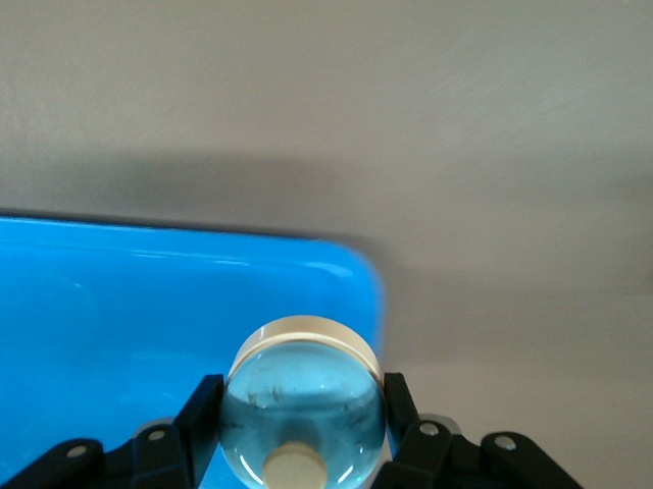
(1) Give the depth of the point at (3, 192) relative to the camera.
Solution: 0.239 metres
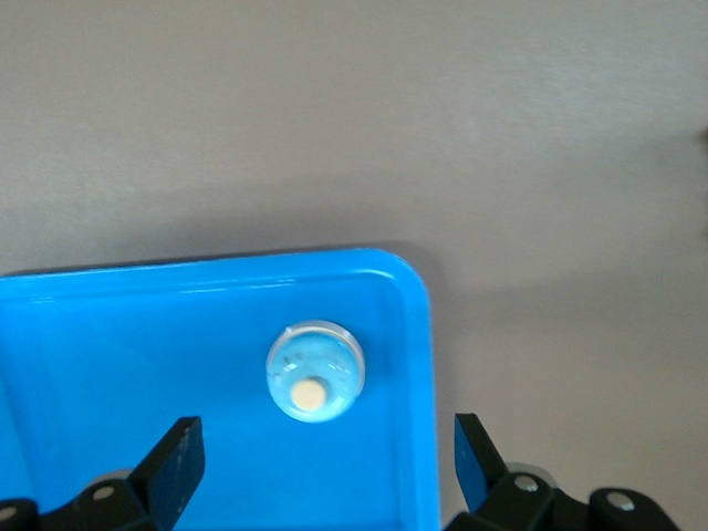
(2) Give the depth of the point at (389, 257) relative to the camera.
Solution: 0.245 metres
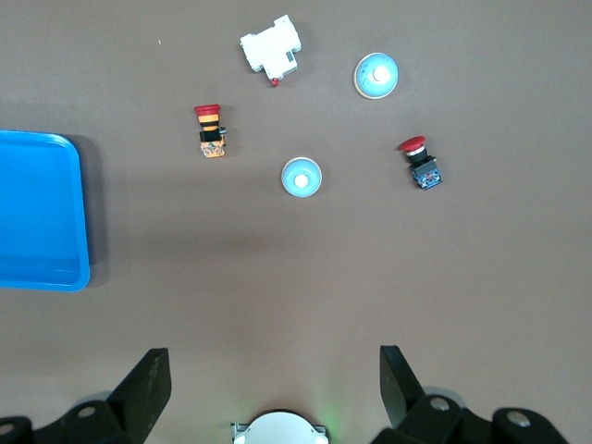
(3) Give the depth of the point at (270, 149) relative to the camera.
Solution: 0.569 metres
